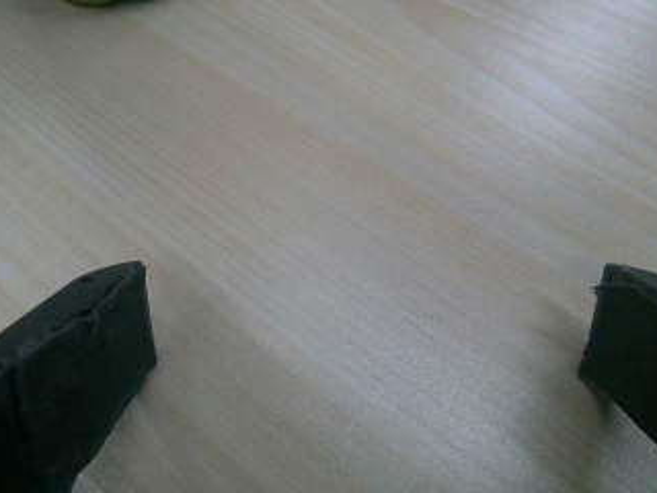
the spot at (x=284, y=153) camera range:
12 centimeters
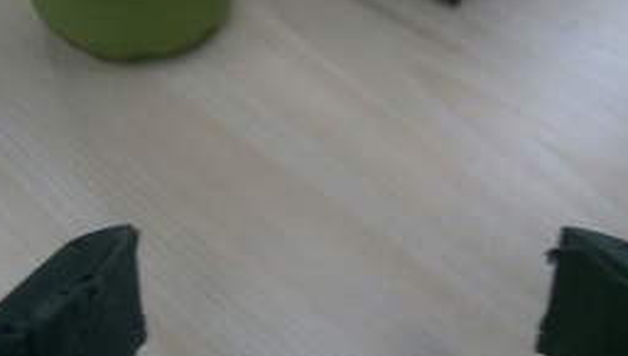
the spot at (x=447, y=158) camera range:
16 centimeters
